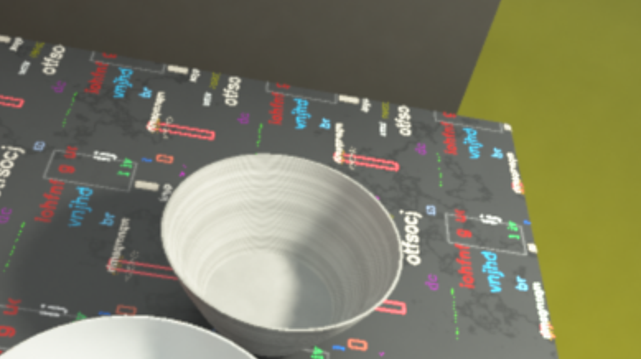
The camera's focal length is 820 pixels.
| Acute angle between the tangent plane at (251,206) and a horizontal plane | 64° |
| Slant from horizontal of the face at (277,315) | 0° |
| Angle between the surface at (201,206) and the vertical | 24° |
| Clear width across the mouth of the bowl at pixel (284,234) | 16 centimeters |
